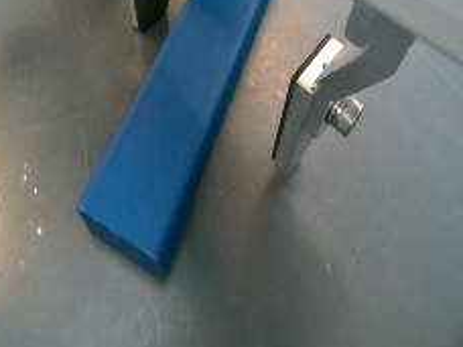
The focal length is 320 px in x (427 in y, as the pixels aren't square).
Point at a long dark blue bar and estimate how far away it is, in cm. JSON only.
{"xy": [139, 199], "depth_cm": 10.8}
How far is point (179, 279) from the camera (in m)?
0.12
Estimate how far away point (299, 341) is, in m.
0.11
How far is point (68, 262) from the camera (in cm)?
11.9
